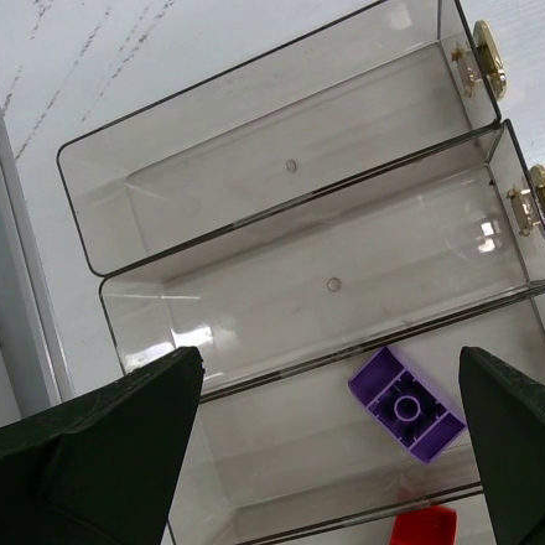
> Treating the image as a 2D array with row 0 at the bottom, is the purple lego at pixel <418, 415> in a higher-numbered row than the red lego at pixel <422, 533>? Format: JSON
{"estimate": "yes"}
> On which side should I place a label so it sits over the purple lego at pixel <418, 415>, left or right? Format: JSON
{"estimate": "right"}
